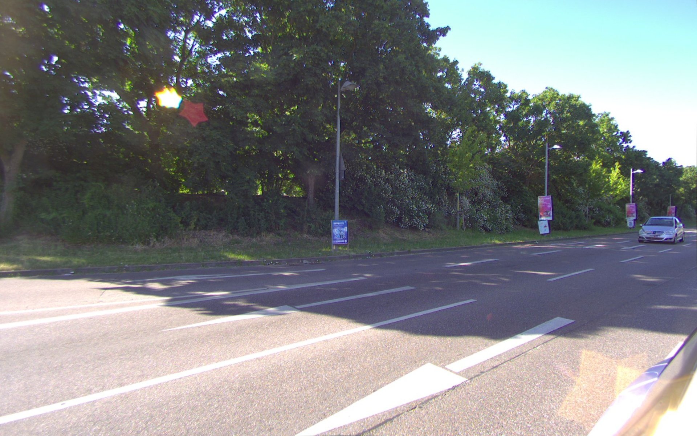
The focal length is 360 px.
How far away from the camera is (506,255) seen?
1377 centimetres

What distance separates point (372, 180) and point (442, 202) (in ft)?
19.2

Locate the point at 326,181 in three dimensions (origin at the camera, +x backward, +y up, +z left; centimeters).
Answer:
(-1923, 167, 92)

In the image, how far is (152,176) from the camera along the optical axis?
602 inches

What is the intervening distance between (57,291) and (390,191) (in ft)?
52.1

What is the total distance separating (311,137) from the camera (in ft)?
48.7

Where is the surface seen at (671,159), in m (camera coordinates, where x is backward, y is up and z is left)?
(-48.08, 6.97, -43.68)

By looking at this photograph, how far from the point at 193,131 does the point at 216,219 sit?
151 inches

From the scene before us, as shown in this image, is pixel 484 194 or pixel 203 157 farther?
pixel 484 194

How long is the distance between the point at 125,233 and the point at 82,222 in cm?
132

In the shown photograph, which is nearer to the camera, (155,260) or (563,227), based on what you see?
(155,260)

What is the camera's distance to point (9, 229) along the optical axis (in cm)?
1099

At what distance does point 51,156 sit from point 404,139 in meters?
14.3

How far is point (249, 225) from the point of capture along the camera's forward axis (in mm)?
14854

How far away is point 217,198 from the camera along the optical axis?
1664 cm

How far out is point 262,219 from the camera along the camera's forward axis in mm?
14115

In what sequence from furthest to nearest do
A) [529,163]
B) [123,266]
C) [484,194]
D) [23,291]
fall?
[529,163], [484,194], [123,266], [23,291]

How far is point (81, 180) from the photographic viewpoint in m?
14.0

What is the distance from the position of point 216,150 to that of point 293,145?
2848 mm

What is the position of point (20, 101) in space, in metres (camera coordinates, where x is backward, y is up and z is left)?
(-9.59, 2.86, 8.60)

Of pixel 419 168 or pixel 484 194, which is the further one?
pixel 484 194

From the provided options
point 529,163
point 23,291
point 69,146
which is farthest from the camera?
point 529,163

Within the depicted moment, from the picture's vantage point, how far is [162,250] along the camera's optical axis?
11.6 m
